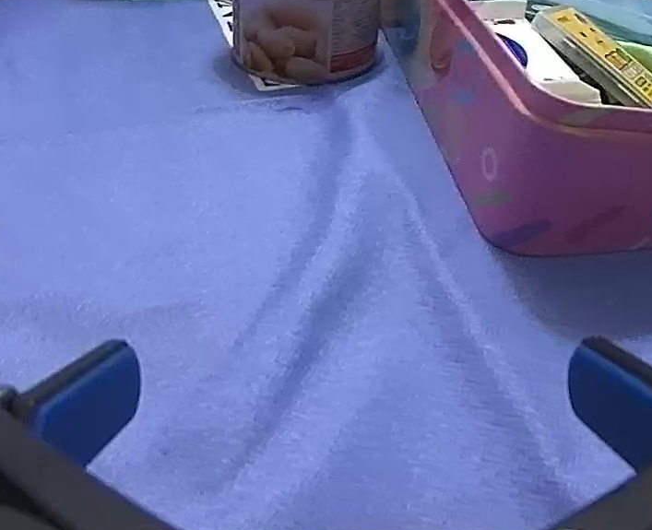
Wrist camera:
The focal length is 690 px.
> does the point at (435, 264) sit further than 10 cm away from the lens
Answer in JSON.
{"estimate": true}
> does the point at (411, 389) sit further than 9.6 cm away from the lens
Answer in JSON.
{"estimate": true}
> does the point at (376, 121) sit further than 16 cm away from the lens
Answer in JSON.
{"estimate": true}
